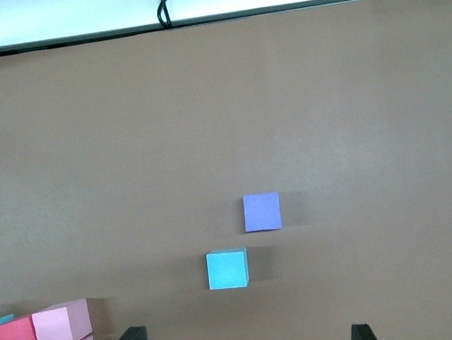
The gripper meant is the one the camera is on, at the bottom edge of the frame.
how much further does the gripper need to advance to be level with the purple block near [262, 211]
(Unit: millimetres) 403 millimetres
